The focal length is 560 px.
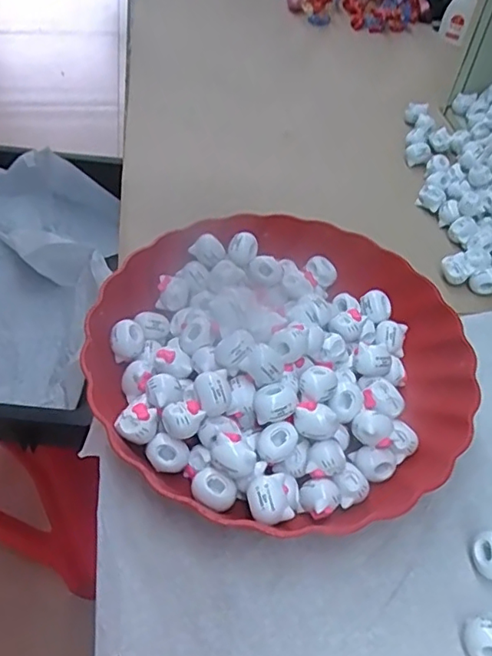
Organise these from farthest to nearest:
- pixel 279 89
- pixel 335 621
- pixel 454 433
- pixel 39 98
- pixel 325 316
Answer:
1. pixel 39 98
2. pixel 279 89
3. pixel 325 316
4. pixel 454 433
5. pixel 335 621

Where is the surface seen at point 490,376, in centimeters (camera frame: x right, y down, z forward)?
(17.8, 3.5, 41.2)

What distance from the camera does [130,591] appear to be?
0.29 meters

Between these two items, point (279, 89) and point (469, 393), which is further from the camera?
point (279, 89)

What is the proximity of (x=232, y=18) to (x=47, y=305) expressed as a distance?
49.9 centimetres

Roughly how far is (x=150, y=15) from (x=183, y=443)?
624 mm

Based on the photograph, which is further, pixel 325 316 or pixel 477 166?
pixel 477 166

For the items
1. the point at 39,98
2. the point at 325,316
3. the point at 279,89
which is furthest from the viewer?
the point at 39,98

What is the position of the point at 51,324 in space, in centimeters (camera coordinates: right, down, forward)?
(-24.7, -0.4, 71.0)

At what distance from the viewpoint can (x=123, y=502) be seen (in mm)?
324

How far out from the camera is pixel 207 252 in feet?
1.37

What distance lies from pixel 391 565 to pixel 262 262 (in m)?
0.22

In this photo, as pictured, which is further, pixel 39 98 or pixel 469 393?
pixel 39 98

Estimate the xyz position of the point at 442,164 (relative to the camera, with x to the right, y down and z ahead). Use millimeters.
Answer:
(197, -164, 564)

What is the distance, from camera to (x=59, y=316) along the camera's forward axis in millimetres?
711

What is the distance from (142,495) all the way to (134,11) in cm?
65.8

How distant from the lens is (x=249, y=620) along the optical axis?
29.2 cm

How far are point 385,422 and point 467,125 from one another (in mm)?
425

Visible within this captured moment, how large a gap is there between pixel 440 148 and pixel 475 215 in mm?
126

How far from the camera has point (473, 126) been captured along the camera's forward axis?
0.60 metres

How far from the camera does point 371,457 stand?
1.115ft

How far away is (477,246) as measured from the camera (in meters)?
0.49

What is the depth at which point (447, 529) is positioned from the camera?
33.6 cm
